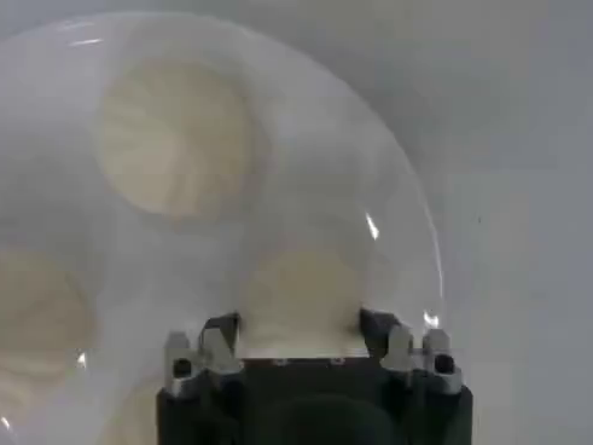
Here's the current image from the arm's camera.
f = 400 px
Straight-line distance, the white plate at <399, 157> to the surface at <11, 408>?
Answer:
roughly 0.246 metres
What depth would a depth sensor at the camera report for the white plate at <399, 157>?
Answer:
roughly 0.225 metres
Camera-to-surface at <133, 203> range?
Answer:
roughly 0.209 metres
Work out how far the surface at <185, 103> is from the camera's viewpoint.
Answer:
roughly 0.209 metres
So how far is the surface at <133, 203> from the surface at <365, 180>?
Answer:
roughly 0.130 metres
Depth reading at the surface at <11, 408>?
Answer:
roughly 0.194 metres
